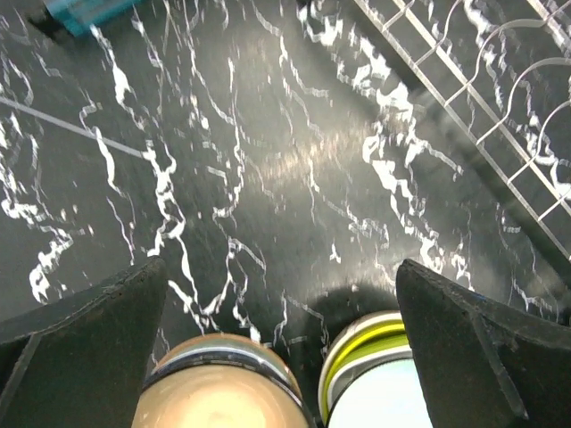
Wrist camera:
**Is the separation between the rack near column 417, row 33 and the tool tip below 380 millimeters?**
yes

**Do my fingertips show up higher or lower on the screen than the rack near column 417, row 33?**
lower

